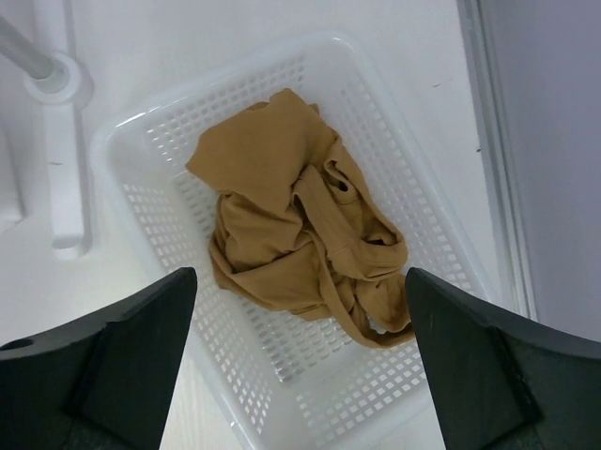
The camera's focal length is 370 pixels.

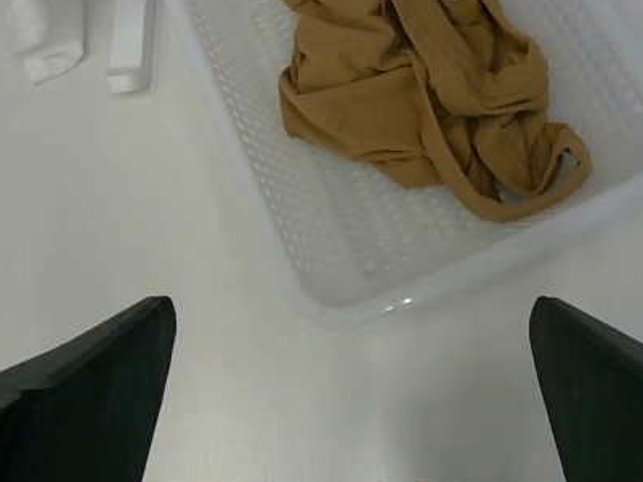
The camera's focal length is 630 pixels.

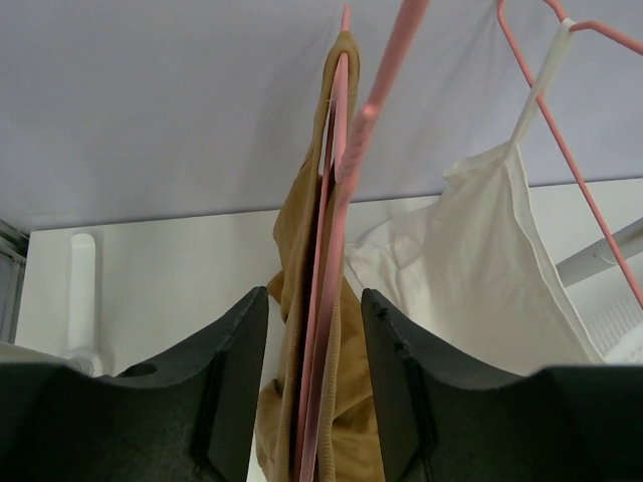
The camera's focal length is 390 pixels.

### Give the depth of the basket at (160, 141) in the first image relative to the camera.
That's 0.341 meters.

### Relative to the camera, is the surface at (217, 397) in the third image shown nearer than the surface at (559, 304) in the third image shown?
Yes.

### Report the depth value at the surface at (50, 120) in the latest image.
It's 0.359 meters away.

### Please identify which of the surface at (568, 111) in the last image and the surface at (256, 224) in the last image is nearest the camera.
The surface at (568, 111) in the last image sits closer.

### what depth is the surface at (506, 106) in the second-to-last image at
0.440 meters or so.

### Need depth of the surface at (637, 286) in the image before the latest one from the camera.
It's about 0.443 meters away.

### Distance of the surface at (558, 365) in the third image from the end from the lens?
Somewhere near 0.062 meters.

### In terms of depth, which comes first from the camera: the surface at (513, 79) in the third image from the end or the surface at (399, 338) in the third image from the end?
The surface at (399, 338) in the third image from the end, I think.

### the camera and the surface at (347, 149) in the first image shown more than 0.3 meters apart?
Yes.

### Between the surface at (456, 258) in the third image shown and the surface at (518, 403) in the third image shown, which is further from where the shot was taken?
The surface at (456, 258) in the third image shown is further away.

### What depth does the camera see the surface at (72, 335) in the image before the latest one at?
Roughly 0.517 meters.

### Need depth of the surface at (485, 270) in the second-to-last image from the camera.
The camera is 0.362 meters from the surface at (485, 270) in the second-to-last image.

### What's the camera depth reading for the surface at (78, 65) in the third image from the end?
About 0.381 meters from the camera.

